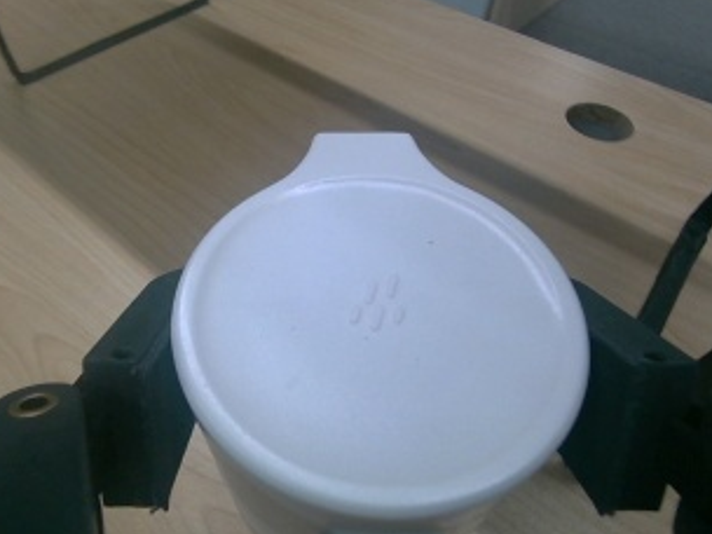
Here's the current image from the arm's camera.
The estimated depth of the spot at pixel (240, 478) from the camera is 2.8 inches.
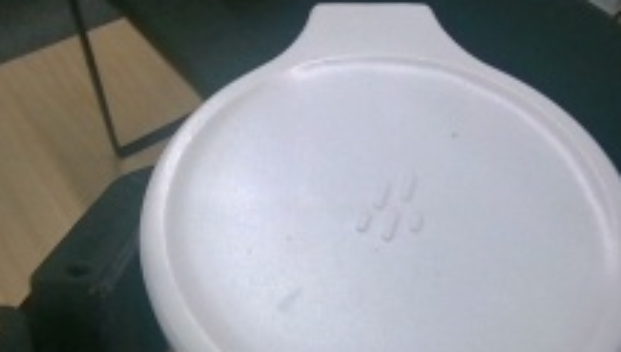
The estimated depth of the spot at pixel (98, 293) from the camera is 2.8 inches.
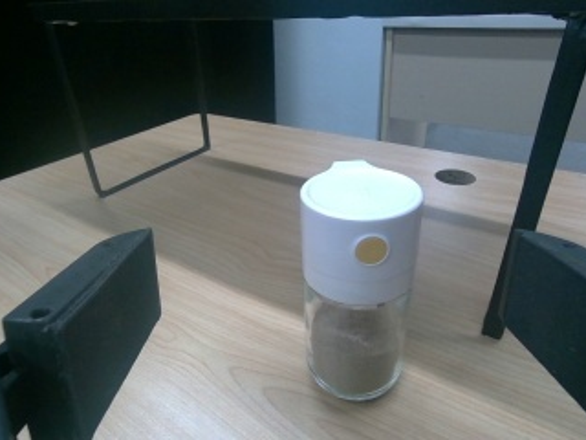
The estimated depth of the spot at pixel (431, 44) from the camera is 66.4 inches.
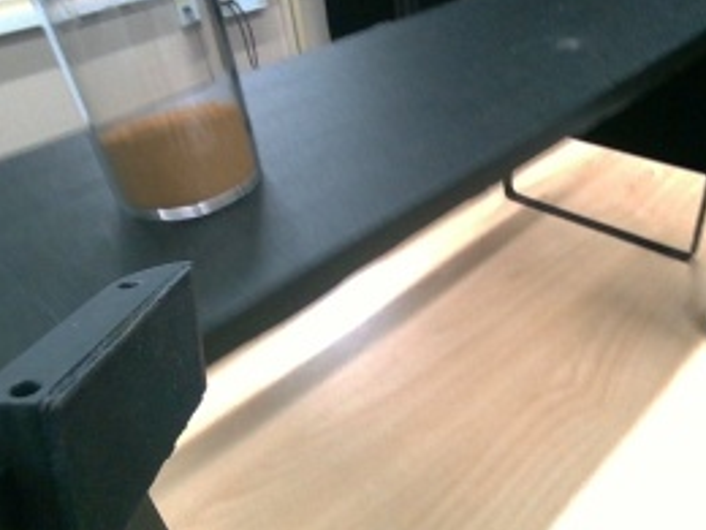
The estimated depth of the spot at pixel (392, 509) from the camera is 15.9 inches.
